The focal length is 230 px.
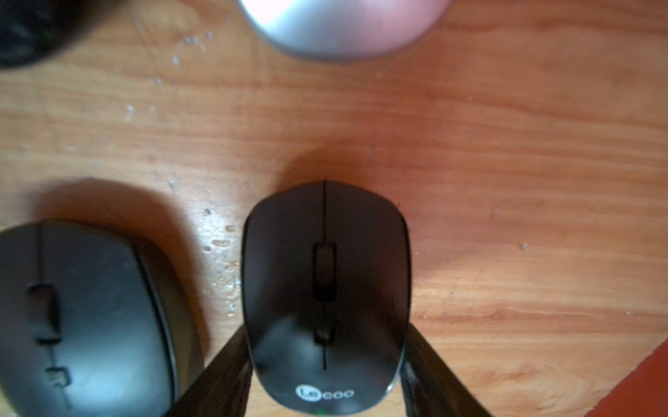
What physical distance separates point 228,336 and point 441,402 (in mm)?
93

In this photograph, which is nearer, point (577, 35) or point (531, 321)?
point (577, 35)

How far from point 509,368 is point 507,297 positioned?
0.070m

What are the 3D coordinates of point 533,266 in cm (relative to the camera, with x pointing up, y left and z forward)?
(-2.9, -10.4, 11.8)

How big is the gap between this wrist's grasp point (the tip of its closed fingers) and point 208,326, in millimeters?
58

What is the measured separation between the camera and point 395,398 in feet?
0.500

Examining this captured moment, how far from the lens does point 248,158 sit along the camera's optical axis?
78 mm

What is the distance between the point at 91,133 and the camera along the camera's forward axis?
0.070 m

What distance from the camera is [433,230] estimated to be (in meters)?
0.100

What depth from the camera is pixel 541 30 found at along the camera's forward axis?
0.238ft

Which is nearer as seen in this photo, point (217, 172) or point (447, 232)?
point (217, 172)

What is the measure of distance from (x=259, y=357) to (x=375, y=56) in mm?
90

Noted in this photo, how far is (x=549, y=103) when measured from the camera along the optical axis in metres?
0.083

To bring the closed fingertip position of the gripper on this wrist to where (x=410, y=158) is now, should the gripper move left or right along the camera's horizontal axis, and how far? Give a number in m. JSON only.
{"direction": "right", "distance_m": 0.029}

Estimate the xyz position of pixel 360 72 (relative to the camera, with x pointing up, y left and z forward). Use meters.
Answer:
(0.038, -0.010, 0.072)

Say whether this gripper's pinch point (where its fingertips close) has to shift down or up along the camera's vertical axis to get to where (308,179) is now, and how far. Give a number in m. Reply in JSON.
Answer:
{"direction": "up", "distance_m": 0.059}

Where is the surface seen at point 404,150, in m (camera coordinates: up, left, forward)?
(0.018, -0.027, 0.084)

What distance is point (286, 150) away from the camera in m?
0.079

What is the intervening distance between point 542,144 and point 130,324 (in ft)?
0.523

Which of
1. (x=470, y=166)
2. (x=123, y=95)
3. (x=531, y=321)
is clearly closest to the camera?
(x=123, y=95)

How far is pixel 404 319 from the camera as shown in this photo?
2.93 inches

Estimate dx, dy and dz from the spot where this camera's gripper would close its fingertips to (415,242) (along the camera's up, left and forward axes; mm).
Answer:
(36, -38, 7)

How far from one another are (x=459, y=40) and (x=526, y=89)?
0.031m

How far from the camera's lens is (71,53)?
0.062 meters

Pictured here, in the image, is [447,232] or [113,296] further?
[447,232]

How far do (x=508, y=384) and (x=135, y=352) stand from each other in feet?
0.739

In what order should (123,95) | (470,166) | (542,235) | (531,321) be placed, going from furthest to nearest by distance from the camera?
(531,321), (542,235), (470,166), (123,95)
